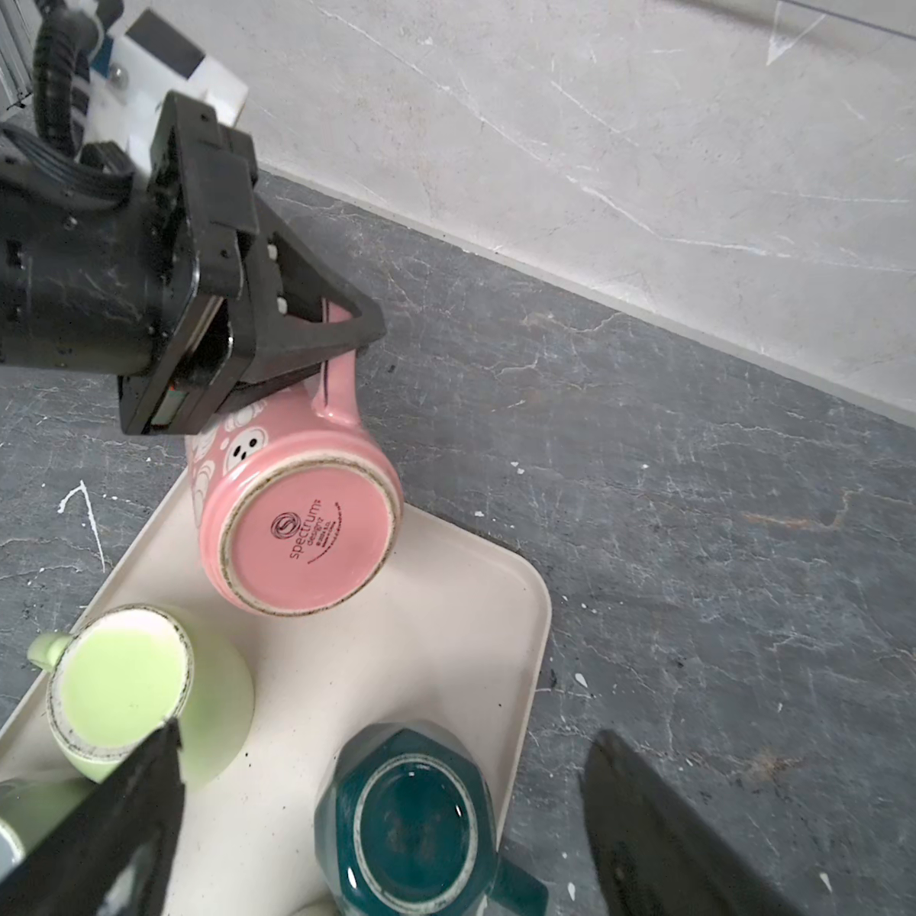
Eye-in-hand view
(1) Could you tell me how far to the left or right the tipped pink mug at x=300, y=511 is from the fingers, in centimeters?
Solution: Should be 3.5 cm to the left.
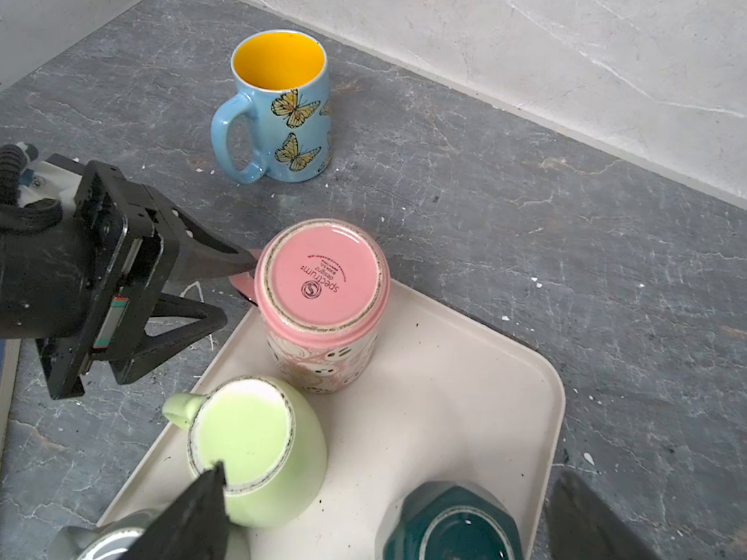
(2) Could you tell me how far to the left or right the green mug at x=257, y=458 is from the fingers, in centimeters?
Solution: Should be 7.4 cm to the left.
